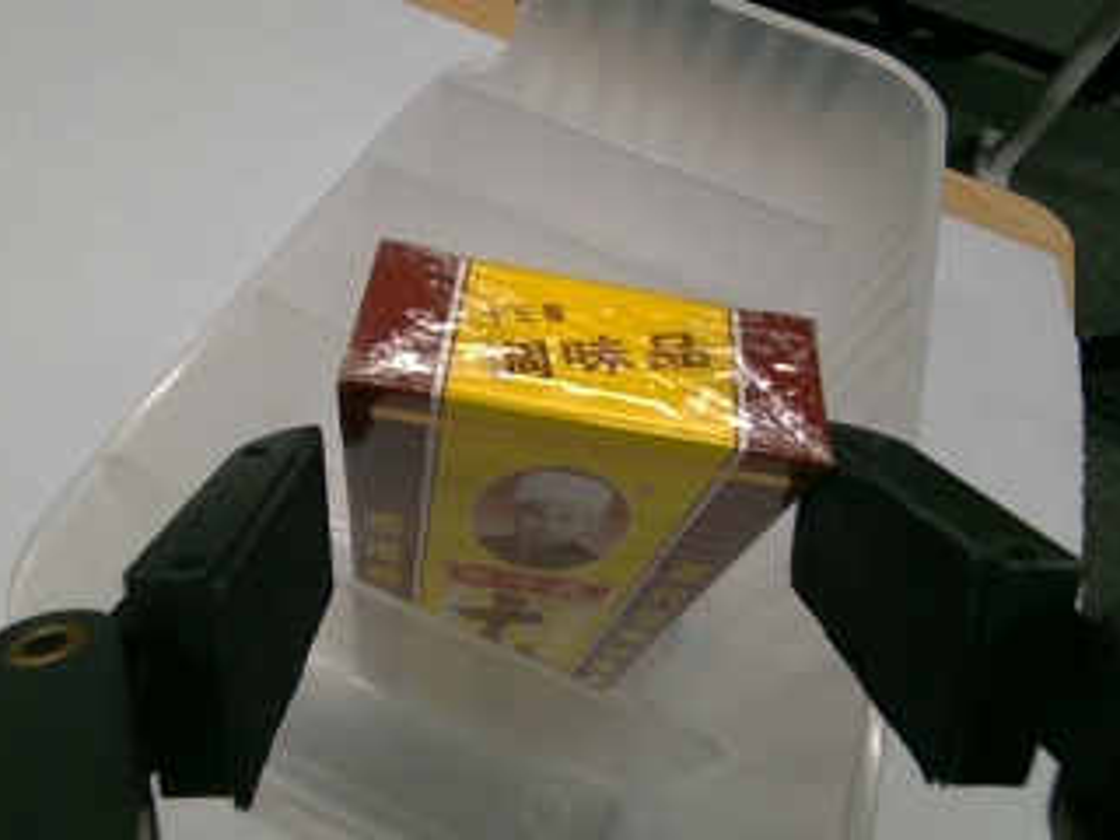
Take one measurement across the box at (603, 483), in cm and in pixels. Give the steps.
Physical size ≈ 4.9 cm
Edge pixels: (343, 434), (776, 516)
Size in pixels = √((776 - 343)² + (516 - 434)²) = 441 px
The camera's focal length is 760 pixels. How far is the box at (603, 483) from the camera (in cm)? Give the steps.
Distance = focal length × physical size / size in pixels = 760 × 4.9 / 441 = 8.4 cm
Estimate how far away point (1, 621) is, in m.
0.186
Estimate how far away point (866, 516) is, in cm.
8.0
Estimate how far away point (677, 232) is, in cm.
23.2
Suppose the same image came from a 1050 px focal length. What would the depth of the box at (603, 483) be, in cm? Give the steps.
Distance = focal length × physical size / size in pixels = 1050 × 4.9 / 441 = 11.7 cm
